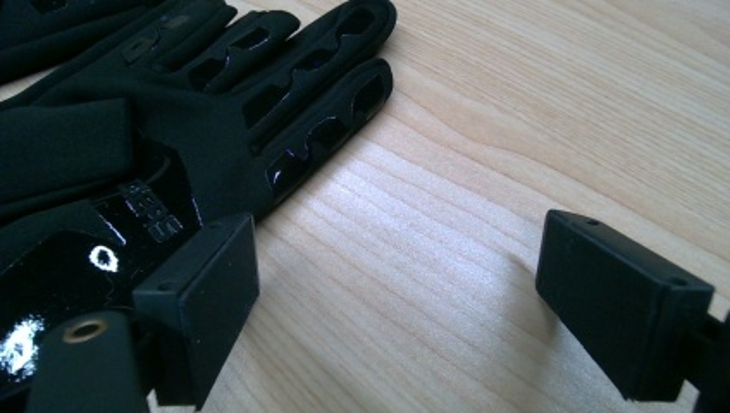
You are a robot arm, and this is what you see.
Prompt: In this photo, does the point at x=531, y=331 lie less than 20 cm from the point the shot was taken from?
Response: yes

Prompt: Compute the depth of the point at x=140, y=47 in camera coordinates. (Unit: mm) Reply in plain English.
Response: The point at x=140, y=47 has a depth from the camera of 133 mm.

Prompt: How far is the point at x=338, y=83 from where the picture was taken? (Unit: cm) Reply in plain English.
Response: The point at x=338, y=83 is at a depth of 13.1 cm.

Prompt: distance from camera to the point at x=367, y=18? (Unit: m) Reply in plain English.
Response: In this image, the depth of the point at x=367, y=18 is roughly 0.139 m.

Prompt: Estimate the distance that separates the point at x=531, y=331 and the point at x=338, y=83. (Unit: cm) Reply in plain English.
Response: The direct distance between the point at x=531, y=331 and the point at x=338, y=83 works out to 9.8 cm.

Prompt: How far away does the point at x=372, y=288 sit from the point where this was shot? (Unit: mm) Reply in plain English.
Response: From the viewpoint of this photo, the point at x=372, y=288 is 104 mm away.

